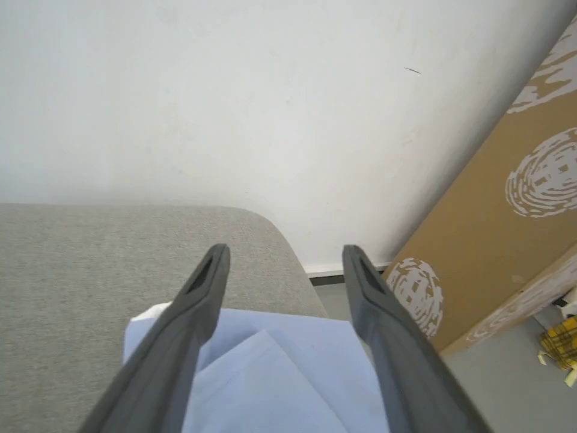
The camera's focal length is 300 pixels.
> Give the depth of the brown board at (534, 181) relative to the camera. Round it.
Roughly 53 cm
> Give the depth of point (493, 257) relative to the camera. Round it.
Roughly 59 cm
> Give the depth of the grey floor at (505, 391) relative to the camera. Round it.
Roughly 71 cm
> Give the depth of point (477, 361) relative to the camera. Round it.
Roughly 77 cm
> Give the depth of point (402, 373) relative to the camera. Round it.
Roughly 6 cm
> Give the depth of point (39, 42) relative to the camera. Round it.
Roughly 32 cm
